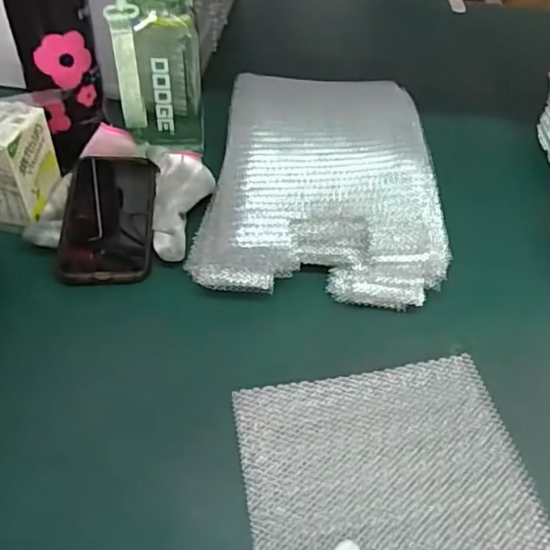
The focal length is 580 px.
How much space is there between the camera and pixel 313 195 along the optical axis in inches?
21.45

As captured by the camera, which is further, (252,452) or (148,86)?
(148,86)

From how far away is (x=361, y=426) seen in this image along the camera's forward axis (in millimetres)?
448

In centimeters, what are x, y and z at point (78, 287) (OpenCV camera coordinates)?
(-17.3, 1.1, 52.3)

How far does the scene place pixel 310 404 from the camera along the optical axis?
1.507 ft

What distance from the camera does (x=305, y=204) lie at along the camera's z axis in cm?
53.9

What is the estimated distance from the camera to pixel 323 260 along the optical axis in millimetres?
536

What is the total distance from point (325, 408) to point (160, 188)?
0.289 m

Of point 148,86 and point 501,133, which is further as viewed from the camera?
point 501,133

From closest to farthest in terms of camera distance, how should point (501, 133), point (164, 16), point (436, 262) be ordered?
1. point (436, 262)
2. point (164, 16)
3. point (501, 133)

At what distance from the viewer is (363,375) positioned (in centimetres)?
47.9

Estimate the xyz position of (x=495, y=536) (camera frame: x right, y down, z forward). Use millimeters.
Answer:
(153, 181, 398)

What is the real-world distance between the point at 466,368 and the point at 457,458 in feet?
0.261

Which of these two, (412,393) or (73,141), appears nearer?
(412,393)

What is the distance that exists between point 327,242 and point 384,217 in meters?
0.058

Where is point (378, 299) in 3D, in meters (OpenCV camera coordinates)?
(0.093, 0.022, 0.518)

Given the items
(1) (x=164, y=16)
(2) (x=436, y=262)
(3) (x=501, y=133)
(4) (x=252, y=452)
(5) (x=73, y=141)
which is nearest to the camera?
(4) (x=252, y=452)

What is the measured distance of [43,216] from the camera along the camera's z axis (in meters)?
0.566

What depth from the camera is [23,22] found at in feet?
1.809

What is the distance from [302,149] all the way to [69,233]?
0.348 metres

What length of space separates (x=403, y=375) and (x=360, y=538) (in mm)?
135

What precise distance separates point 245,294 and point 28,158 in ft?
0.767

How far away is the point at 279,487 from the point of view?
0.415m
